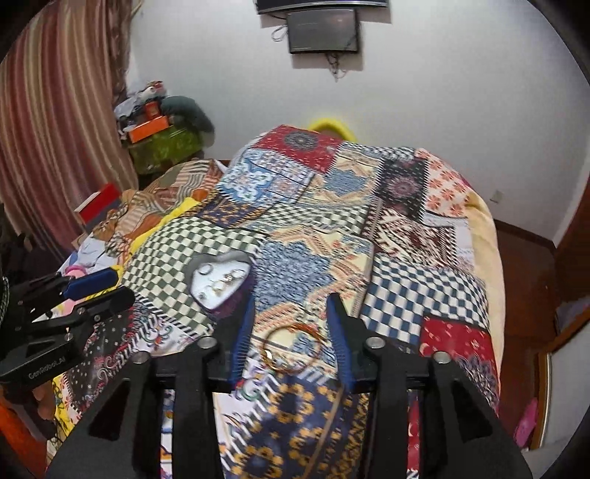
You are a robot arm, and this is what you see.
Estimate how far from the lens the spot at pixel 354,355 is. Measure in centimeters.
approx. 7.4 centimeters
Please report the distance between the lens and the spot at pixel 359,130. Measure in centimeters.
approx. 121.3 centimeters
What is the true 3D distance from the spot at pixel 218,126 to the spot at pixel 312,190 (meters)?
approx. 1.352 meters
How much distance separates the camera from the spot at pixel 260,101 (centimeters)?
approx. 129.3 centimeters
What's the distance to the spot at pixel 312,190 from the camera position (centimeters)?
approx. 57.3 centimeters
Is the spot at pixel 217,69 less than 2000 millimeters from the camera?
yes
